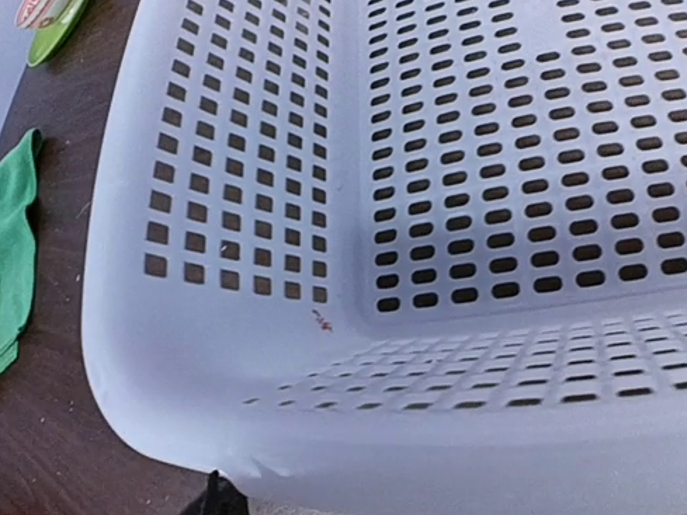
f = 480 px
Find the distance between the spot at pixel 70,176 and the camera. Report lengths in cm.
37.1
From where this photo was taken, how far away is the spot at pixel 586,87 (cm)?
16.3
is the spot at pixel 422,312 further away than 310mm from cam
No.
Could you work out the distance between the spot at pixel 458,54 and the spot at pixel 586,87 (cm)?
5.9
